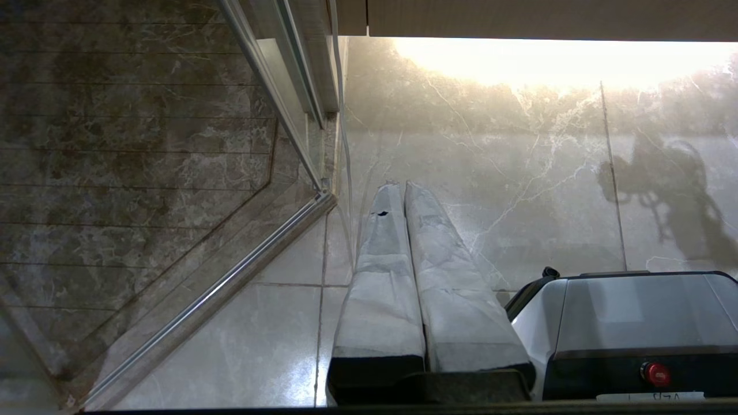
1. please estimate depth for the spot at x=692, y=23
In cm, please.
56.5 cm
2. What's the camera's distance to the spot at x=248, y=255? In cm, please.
70.7 cm
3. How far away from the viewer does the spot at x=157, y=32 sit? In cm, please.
85.2 cm
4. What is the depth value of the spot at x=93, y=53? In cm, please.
84.7 cm
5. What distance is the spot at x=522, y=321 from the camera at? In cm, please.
47.0 cm
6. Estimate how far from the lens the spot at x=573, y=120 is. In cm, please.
79.4 cm
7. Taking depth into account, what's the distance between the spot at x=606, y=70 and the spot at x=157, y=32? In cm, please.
102.8 cm
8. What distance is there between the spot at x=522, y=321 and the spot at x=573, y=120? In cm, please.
53.4 cm
